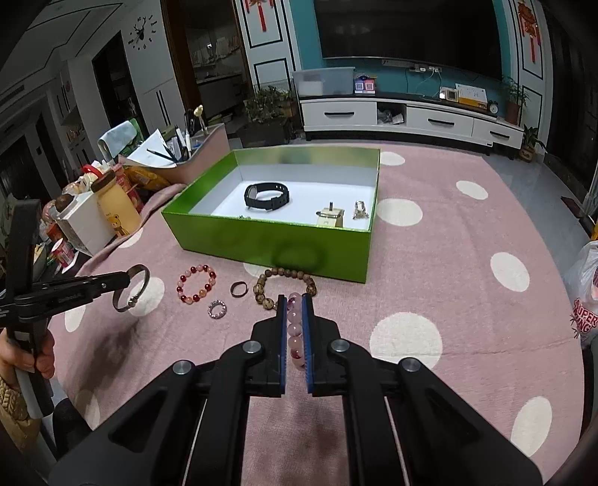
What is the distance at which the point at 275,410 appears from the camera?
15.7 centimetres

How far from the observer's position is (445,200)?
321 mm

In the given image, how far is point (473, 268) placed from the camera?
8.68 inches

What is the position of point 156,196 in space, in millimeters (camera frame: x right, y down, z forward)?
(-323, -107, 457)

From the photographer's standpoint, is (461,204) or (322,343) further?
(461,204)

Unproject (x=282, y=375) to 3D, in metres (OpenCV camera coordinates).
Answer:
(-0.004, 0.043, 0.066)

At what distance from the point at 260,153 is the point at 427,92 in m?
1.978

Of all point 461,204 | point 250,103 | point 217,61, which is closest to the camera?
point 461,204

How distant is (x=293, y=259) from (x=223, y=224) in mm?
87

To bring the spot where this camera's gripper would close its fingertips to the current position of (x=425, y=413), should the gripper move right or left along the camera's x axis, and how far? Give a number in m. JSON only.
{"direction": "right", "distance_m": 0.033}

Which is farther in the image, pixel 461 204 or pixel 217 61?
pixel 217 61

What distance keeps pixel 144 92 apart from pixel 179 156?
9.239 ft

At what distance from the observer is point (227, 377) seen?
0.059m

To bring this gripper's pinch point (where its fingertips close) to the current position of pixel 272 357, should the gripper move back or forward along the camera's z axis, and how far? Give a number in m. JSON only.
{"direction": "back", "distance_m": 0.056}

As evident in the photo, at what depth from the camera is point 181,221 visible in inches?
10.89

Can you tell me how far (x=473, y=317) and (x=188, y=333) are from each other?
1.016 ft

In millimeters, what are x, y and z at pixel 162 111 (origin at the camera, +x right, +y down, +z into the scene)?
(-1672, -1641, 2183)

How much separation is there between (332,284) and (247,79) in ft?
7.520

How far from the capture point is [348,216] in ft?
1.065

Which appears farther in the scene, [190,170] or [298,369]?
[190,170]

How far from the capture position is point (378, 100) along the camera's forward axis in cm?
142.7

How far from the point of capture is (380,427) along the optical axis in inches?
1.54

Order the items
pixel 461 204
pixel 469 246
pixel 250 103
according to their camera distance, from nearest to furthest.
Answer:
pixel 469 246, pixel 461 204, pixel 250 103

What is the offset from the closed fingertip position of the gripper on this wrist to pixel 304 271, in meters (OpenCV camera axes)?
(0.009, -0.003, 0.131)

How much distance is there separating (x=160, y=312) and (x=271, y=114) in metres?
1.965

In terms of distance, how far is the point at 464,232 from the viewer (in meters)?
0.264

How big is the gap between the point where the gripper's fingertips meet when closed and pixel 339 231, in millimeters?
92
